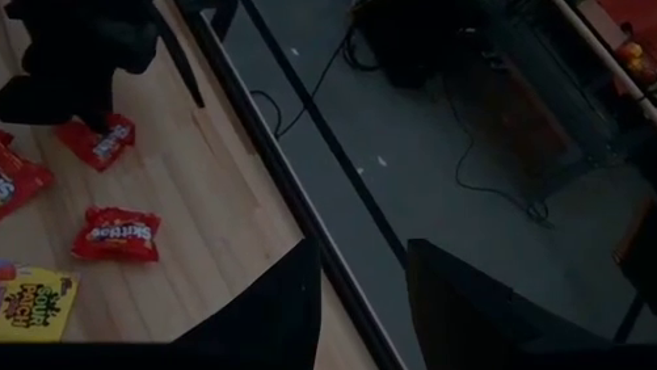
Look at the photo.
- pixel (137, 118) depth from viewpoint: 0.52 m
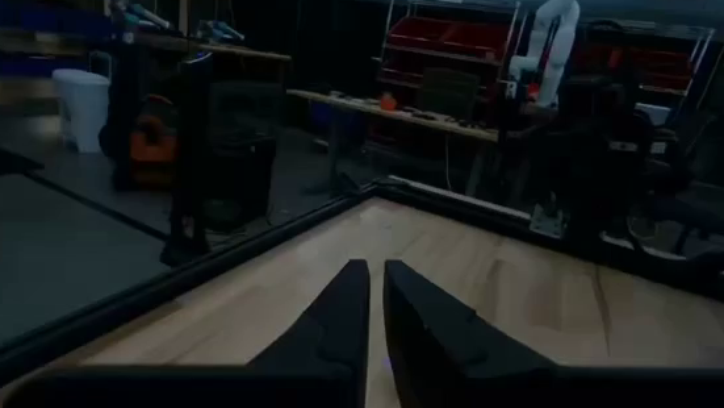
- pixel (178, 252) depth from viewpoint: 2.14 m
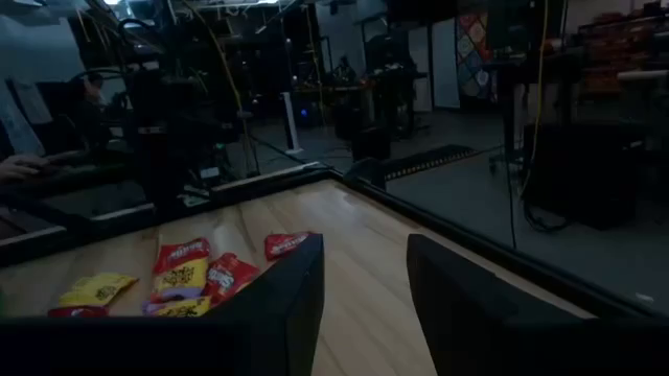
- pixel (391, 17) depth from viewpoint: 5.01 m
